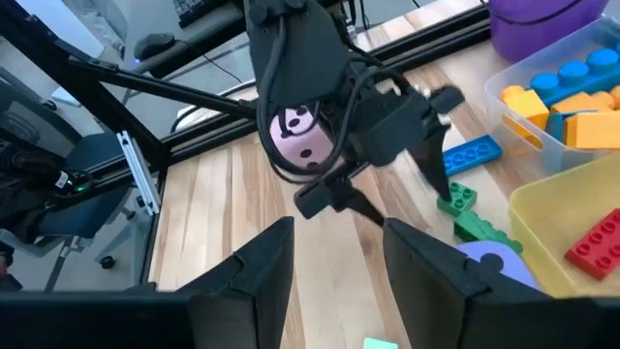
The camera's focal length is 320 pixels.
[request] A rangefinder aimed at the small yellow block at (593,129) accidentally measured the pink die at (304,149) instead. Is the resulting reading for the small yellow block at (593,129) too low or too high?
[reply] too high
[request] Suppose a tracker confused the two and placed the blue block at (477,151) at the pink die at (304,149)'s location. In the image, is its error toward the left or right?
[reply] left
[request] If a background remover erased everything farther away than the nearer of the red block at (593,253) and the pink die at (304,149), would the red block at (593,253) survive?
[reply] yes
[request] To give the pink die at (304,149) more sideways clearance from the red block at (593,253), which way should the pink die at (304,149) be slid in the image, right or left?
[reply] left
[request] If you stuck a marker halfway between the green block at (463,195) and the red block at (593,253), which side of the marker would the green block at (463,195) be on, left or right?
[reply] left
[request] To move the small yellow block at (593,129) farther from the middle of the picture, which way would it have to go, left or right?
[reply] right
